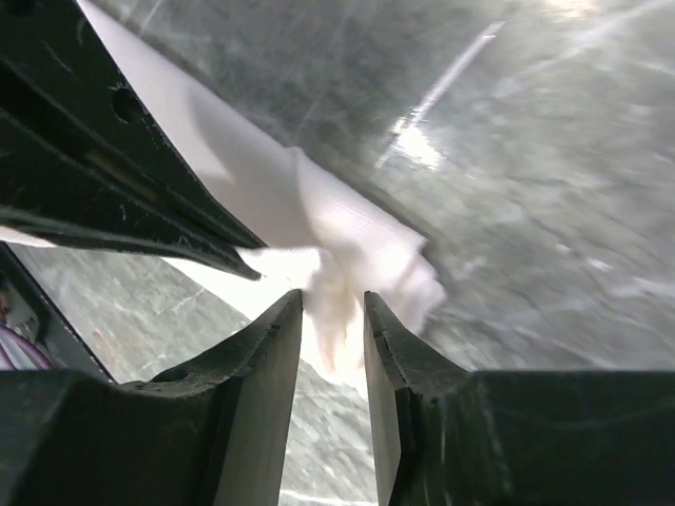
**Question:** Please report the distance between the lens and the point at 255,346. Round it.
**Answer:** 9 centimetres or so.

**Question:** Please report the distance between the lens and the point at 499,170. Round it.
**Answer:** 14 centimetres or so.

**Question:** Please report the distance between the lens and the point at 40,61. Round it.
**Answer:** 8 centimetres or so.

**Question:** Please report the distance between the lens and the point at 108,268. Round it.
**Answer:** 30 centimetres or so.

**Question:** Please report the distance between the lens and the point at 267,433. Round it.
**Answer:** 9 centimetres or so.

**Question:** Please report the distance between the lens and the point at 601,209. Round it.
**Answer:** 13 centimetres or so.

